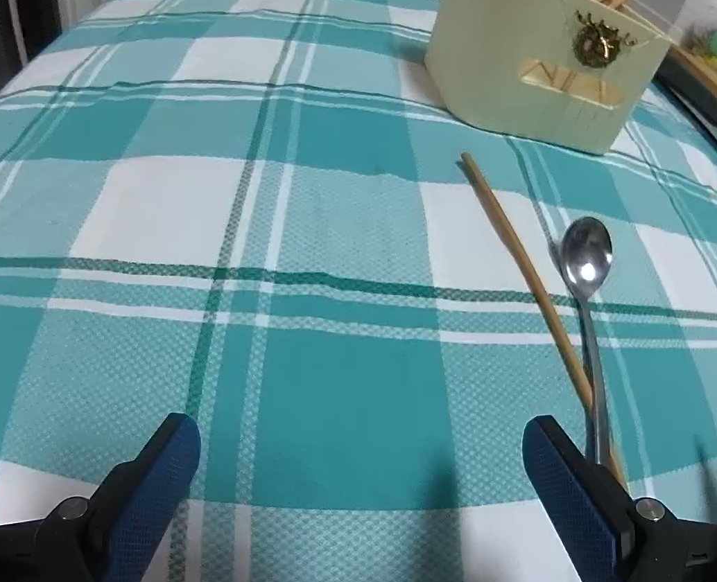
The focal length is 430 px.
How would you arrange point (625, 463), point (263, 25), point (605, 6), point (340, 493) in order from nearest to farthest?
point (340, 493) < point (625, 463) < point (605, 6) < point (263, 25)

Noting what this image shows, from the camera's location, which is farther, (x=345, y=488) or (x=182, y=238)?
(x=182, y=238)

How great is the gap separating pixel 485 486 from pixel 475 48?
0.855 feet

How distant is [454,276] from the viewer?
20.0cm

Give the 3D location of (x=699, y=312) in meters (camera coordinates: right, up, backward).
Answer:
(0.232, -0.013, -0.224)

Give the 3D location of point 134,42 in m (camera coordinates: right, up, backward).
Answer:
(-0.204, 0.228, -0.304)

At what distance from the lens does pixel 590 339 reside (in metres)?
0.19

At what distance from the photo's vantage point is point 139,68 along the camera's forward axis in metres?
0.28

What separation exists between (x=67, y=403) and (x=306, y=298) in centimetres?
10.8

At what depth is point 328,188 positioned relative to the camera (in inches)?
8.67

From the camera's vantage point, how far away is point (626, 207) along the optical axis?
27.2 centimetres

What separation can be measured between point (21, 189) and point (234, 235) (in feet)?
0.47

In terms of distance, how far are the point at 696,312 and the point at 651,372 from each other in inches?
3.40

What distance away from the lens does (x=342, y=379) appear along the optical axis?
6.30 inches

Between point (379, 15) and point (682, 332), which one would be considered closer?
point (682, 332)

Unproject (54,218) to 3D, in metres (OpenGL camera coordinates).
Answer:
(-0.158, 0.039, -0.180)

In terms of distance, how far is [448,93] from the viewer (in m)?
0.29

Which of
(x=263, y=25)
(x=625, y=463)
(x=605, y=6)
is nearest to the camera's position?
(x=625, y=463)

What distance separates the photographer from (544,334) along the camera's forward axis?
0.617 feet

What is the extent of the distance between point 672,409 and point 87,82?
447mm

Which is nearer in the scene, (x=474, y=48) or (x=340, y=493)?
(x=340, y=493)

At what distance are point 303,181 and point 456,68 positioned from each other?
0.497ft

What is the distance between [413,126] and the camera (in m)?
0.27
